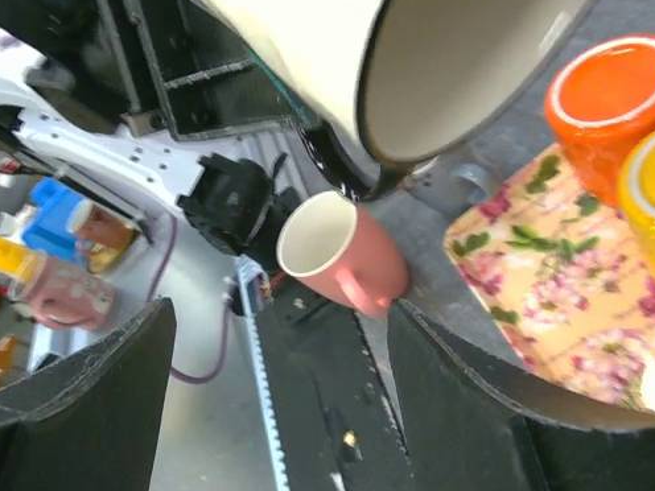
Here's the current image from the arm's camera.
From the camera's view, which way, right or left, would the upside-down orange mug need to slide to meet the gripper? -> left
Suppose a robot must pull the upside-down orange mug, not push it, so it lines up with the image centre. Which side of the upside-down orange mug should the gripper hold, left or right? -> left
